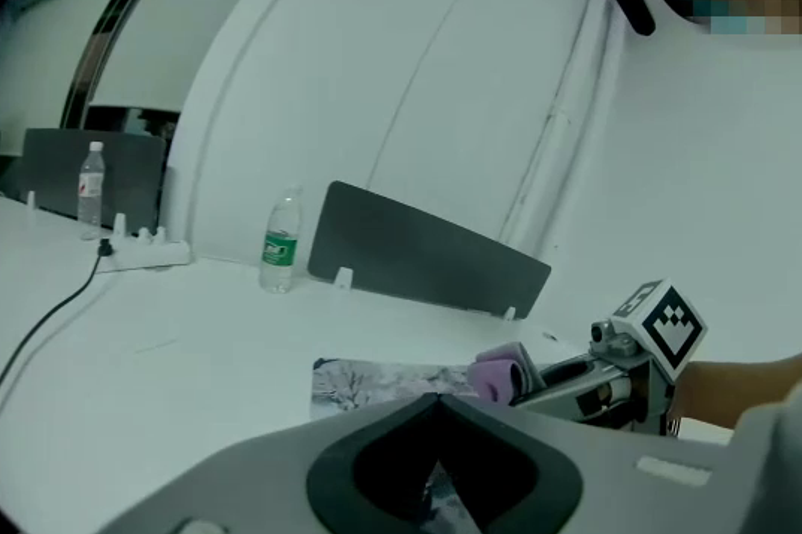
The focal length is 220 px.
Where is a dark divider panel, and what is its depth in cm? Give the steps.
Location: (433, 254)
Opposite edges: (417, 300), (442, 219)
Span in the image = √((442 − 417)² + (300 − 219)²) = 85 px
Physical span ≈ 24.2 cm
Distance = focal length × physical span / span in the image = 220 × 24.2 / 85 = 62.6 cm
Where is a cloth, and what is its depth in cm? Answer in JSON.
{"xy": [496, 372], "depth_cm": 18.3}
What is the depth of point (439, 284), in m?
0.666
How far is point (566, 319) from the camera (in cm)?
89.6
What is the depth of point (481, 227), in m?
0.790
